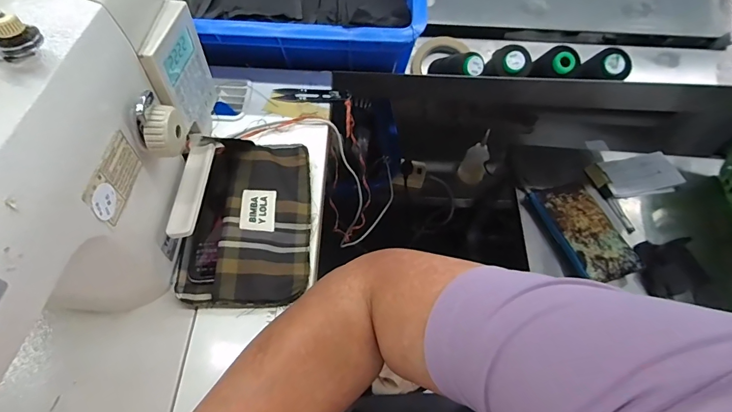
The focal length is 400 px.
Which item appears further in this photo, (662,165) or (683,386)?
(662,165)

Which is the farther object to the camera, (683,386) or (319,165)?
(319,165)

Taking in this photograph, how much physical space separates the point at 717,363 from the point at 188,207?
36.1 centimetres

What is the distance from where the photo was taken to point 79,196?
25.0cm

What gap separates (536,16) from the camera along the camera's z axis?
72.0cm

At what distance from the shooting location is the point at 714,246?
31.22 inches

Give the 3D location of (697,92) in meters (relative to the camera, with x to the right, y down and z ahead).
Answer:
(0.540, -0.185, 0.667)

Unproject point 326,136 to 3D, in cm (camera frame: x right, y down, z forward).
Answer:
(-5.0, -8.6, 49.8)

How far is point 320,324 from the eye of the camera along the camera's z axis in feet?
0.99

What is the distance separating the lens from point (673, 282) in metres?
0.71

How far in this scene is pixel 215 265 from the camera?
38.6 centimetres

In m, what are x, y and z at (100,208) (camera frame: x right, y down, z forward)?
(-0.182, 0.002, 0.271)

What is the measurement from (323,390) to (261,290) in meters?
0.12

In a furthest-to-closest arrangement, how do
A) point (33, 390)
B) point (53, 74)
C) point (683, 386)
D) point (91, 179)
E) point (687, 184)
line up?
point (687, 184) > point (33, 390) > point (91, 179) > point (53, 74) > point (683, 386)

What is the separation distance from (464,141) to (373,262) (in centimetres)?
95.3

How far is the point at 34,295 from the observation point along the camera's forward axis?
0.22 m

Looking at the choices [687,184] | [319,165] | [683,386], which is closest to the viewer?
[683,386]

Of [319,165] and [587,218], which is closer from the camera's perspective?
[319,165]

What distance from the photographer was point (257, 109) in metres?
0.52

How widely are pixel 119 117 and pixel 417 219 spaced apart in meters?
0.92

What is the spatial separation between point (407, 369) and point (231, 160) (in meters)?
0.30

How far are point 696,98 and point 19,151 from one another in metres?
0.91

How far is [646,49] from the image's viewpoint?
716mm
